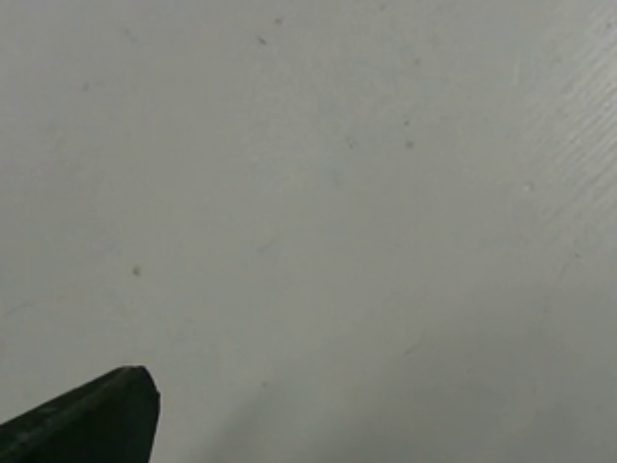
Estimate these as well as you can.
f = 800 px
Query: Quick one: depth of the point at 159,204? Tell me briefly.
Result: Roughly 27.1 cm.
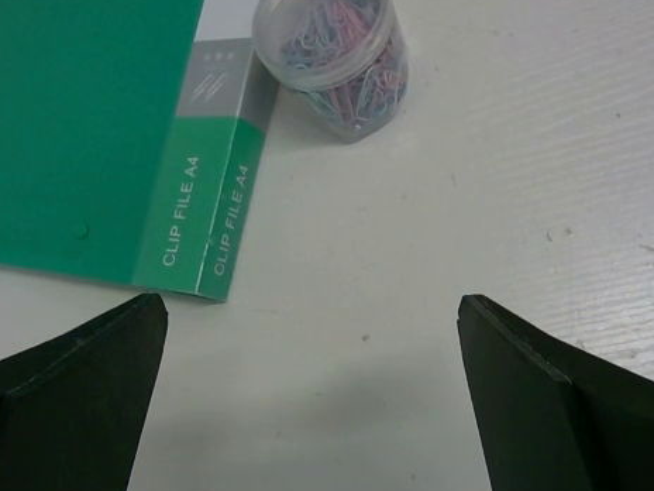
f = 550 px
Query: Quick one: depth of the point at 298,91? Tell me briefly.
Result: Roughly 22.0 cm.
